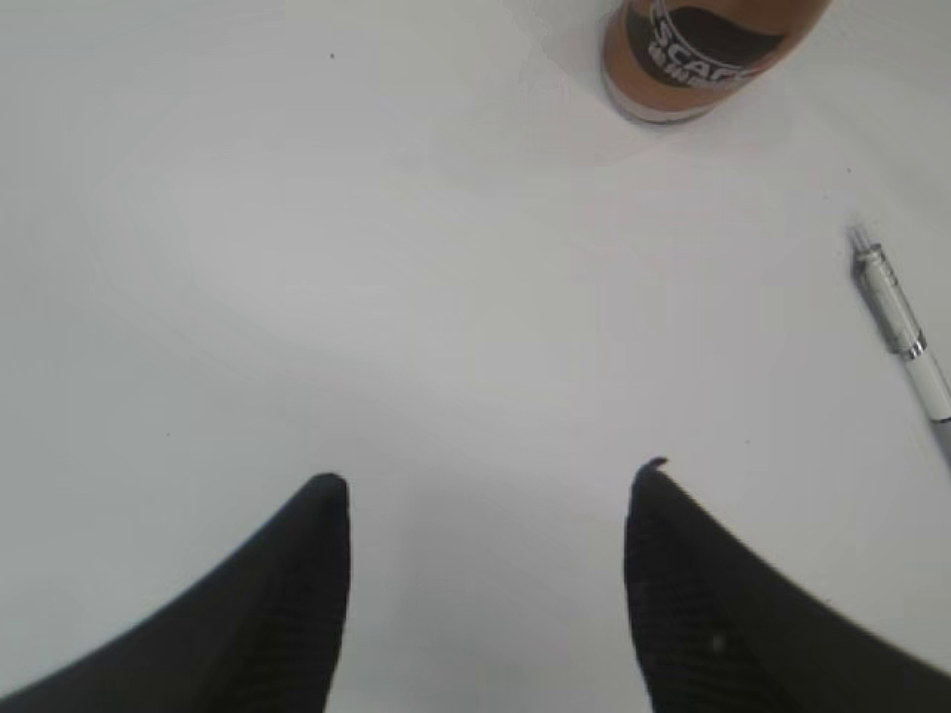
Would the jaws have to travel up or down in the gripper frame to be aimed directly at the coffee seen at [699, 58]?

up

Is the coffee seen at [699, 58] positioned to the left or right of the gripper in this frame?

right

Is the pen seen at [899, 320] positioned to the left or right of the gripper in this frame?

right

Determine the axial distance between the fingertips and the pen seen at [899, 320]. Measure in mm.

206 mm

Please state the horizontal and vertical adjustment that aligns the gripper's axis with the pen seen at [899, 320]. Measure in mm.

right: 183 mm / down: 39 mm

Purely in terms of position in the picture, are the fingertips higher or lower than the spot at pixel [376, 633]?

higher

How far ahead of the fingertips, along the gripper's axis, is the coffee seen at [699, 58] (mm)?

169 mm

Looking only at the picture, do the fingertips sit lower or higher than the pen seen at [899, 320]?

lower

